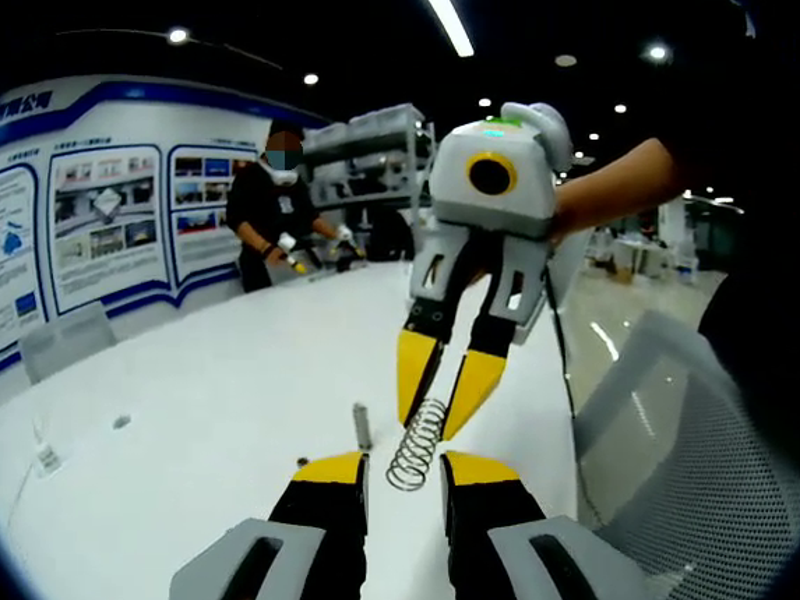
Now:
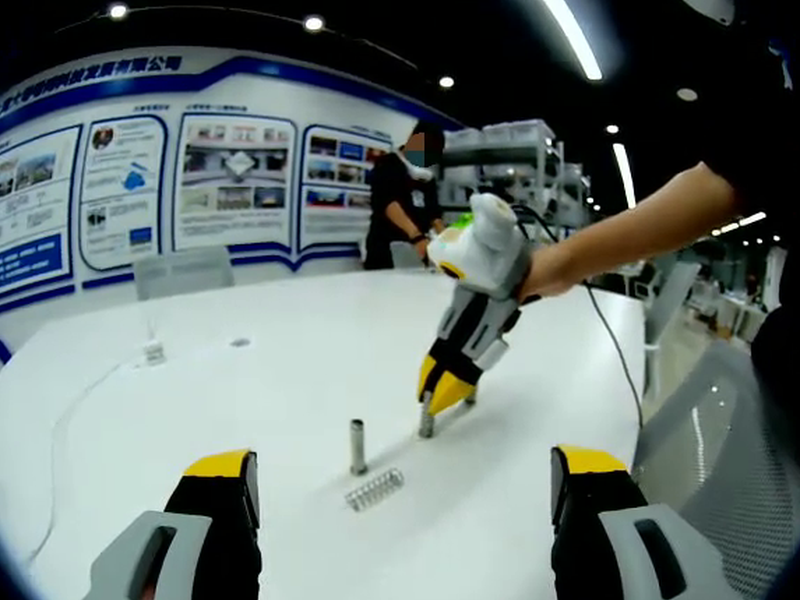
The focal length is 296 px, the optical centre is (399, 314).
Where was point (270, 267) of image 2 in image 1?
[153, 308]
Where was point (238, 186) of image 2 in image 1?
[108, 227]
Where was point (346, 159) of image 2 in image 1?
[213, 177]
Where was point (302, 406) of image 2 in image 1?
[190, 498]
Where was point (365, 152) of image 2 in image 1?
[230, 166]
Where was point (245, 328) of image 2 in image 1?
[123, 402]
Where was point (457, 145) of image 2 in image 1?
[322, 143]
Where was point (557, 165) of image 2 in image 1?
[429, 146]
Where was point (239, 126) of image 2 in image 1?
[104, 160]
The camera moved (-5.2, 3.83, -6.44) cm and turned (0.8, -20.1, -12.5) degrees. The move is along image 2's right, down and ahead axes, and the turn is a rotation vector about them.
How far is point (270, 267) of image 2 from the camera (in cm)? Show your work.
Match in image 1: (153, 308)
Lens distortion: too large to triangulate
Depth ≈ 214.9 cm
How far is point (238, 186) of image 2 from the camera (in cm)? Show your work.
Match in image 1: (108, 227)
Lens distortion: too large to triangulate
Depth ≈ 178.3 cm
